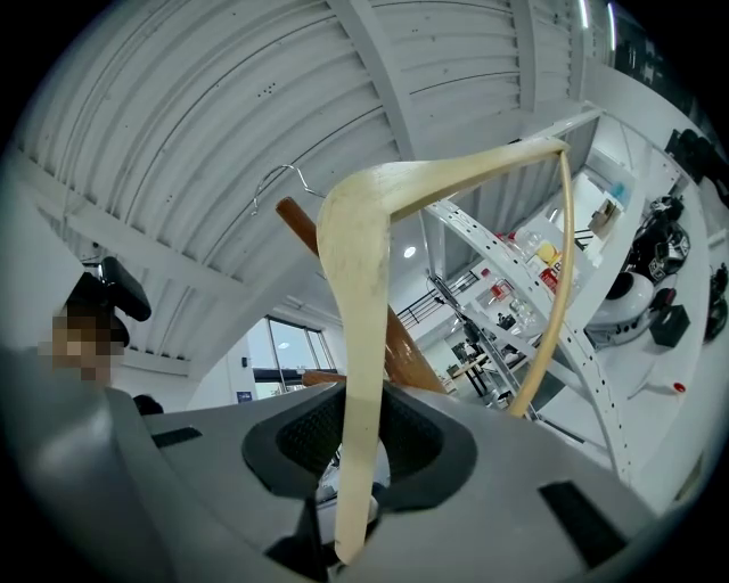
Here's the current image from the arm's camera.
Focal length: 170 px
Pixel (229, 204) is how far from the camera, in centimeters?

92.2 centimeters.

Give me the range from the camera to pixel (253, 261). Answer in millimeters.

1328 millimeters.

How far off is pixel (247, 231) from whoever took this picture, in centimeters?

113.0 centimeters.

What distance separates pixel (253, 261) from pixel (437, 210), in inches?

59.0 inches.

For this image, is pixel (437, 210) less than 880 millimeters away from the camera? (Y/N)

Y.

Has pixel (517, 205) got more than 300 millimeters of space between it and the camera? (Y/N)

Y.

